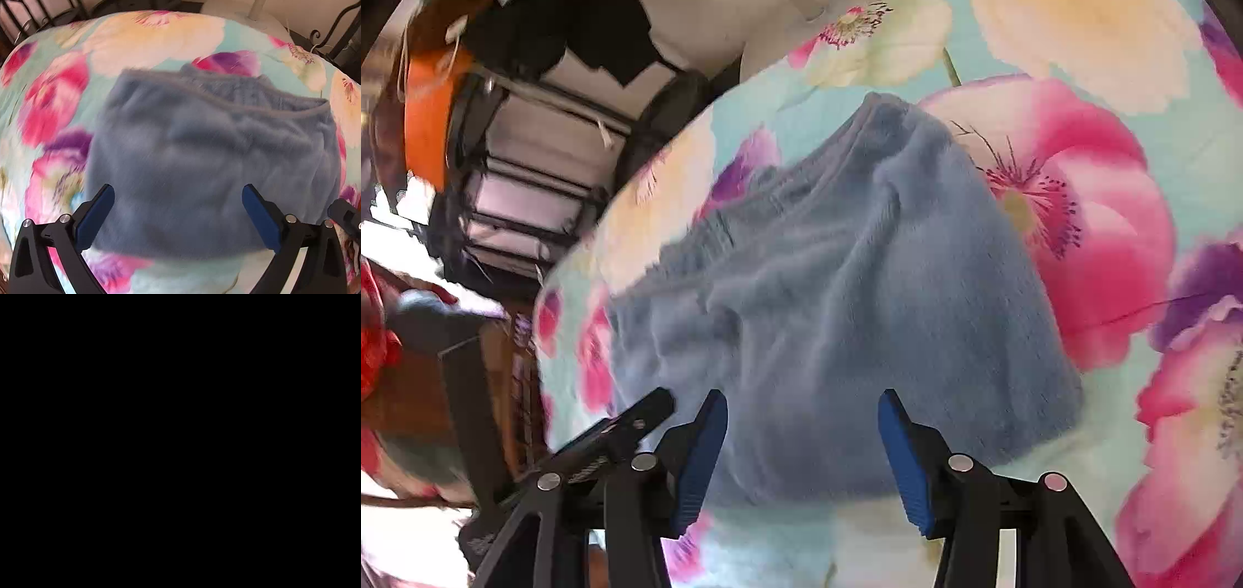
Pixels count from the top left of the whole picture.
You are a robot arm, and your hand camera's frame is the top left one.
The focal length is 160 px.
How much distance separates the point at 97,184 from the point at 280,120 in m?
0.23

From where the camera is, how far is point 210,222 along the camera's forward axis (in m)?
0.15

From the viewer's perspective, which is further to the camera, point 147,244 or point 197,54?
point 197,54

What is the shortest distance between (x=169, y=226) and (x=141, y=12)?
0.37 meters

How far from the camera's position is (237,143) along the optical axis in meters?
0.16

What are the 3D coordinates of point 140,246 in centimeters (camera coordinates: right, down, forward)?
(-4.3, 10.8, 14.0)

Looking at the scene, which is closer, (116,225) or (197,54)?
(116,225)

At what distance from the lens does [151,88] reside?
0.15 meters

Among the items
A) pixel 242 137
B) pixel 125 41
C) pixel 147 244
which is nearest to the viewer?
pixel 147 244

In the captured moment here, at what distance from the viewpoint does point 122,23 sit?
0.22 metres

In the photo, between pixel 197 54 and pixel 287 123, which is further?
pixel 197 54

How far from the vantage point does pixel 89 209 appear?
0.251 ft

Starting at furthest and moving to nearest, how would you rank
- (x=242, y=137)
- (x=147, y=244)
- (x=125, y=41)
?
(x=125, y=41) > (x=242, y=137) > (x=147, y=244)

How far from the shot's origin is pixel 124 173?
14.4 centimetres

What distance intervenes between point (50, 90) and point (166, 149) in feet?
0.81

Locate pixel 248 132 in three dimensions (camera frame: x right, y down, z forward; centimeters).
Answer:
(7.6, -1.5, 16.4)

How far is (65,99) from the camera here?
7.70 inches

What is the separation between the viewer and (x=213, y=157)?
0.528 ft

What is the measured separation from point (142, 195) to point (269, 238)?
117mm

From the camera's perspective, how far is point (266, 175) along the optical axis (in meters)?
0.16

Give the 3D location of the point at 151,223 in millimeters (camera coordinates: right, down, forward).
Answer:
(-29, 76, 142)

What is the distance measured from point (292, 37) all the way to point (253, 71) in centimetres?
52.2

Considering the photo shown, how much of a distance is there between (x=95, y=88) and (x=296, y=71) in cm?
36.7
